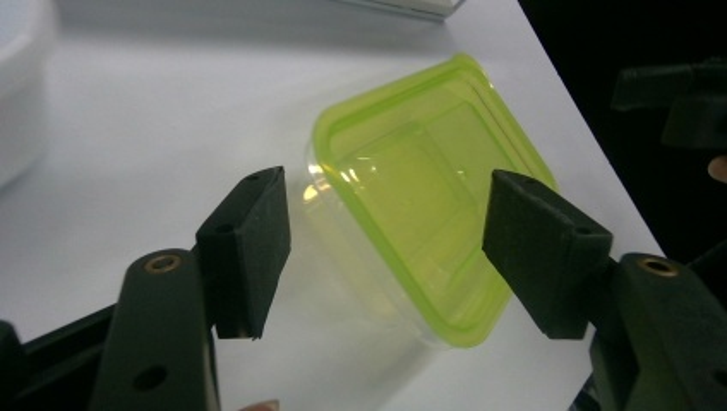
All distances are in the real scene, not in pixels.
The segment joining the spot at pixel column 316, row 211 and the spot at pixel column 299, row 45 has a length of 11 cm.
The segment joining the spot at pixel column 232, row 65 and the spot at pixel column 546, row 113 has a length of 34 cm.
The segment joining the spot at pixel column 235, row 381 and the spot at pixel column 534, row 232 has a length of 12 cm.
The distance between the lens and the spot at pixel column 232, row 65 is 19 cm.
